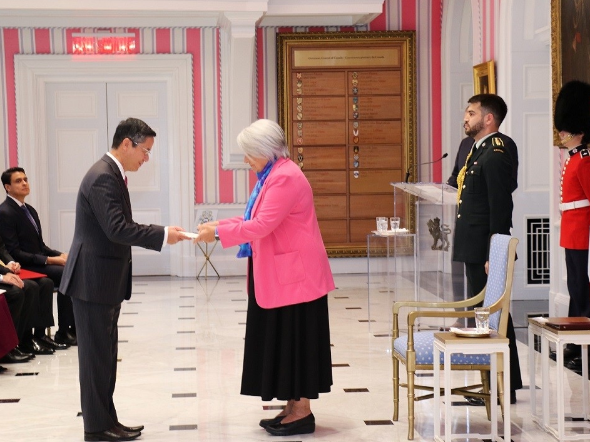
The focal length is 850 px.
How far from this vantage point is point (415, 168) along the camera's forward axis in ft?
36.3

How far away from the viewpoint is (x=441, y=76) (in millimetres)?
10943

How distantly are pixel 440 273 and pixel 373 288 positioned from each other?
112 inches

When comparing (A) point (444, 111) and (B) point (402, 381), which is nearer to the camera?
(B) point (402, 381)

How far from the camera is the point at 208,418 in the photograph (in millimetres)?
4633

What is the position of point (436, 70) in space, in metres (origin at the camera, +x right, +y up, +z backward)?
(1.83, 1.95, -10.95)

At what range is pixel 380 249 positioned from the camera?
730 cm

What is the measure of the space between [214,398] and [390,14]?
282 inches

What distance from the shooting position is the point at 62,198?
10.9m

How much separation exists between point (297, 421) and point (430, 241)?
2.54m

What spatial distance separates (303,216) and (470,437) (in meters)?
1.35

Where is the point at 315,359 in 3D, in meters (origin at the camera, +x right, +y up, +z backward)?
(0.10, -0.68, -4.18)

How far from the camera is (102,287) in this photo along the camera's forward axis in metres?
3.96

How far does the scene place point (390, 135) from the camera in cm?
1091

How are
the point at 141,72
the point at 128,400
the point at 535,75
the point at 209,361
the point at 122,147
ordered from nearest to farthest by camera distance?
the point at 122,147, the point at 128,400, the point at 209,361, the point at 535,75, the point at 141,72

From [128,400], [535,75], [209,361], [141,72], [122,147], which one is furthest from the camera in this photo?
[141,72]

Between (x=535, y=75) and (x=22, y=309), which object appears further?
(x=535, y=75)

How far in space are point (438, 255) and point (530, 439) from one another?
241 cm

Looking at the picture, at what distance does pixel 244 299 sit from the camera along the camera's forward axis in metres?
8.93

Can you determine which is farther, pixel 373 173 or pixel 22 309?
pixel 373 173

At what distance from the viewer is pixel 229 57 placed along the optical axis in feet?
34.8

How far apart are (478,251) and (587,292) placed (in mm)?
1263

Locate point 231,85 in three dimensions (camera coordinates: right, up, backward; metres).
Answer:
(-0.78, 1.67, -10.41)
